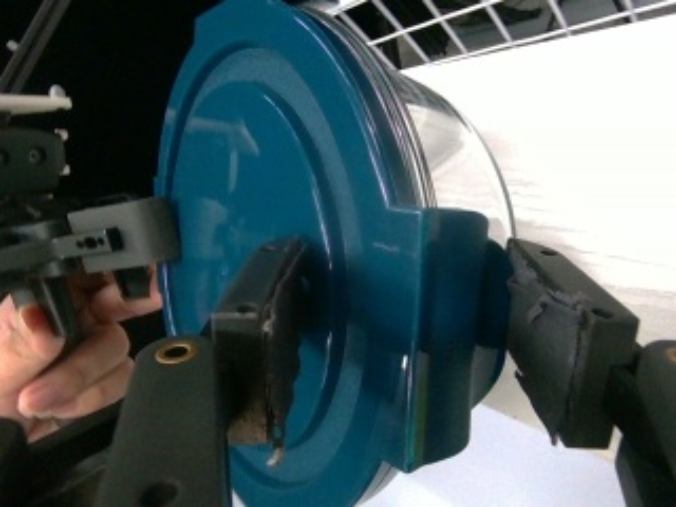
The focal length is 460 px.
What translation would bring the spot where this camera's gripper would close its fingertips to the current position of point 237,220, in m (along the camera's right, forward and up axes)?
(-0.046, 0.042, 0.017)

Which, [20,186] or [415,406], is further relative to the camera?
[20,186]

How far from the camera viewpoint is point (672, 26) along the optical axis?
1.202 feet

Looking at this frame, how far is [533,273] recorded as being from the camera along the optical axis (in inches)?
3.34

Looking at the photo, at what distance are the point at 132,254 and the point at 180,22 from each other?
1.11 meters

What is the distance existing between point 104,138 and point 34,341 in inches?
37.71

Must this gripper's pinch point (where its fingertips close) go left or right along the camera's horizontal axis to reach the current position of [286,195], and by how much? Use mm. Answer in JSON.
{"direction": "left", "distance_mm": 26}

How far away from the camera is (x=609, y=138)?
355 millimetres

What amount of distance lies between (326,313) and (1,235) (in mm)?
161

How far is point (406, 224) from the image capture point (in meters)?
0.08

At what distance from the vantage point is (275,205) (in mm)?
122

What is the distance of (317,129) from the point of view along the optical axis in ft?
0.32

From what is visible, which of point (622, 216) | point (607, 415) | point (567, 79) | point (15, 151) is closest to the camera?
point (607, 415)

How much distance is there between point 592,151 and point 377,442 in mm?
354

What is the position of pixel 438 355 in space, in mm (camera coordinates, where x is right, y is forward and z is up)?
(19, 86, -19)

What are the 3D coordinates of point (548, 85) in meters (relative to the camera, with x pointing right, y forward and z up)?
(0.199, 0.425, 0.159)

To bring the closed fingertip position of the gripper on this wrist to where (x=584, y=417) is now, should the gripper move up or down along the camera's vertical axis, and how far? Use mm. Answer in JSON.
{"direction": "down", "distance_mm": 19}

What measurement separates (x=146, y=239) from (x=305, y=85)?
105 millimetres

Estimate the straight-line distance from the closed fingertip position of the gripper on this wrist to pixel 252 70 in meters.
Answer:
0.07

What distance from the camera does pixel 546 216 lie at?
365 mm

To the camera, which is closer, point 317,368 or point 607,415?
point 607,415

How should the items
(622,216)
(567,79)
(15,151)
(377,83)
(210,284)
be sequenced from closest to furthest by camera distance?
(377,83)
(210,284)
(15,151)
(622,216)
(567,79)

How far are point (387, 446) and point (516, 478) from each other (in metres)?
0.28

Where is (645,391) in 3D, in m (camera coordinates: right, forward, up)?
(0.042, 0.060, -0.019)

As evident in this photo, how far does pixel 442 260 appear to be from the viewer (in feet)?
0.27

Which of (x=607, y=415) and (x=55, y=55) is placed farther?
(x=55, y=55)

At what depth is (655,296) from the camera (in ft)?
0.94
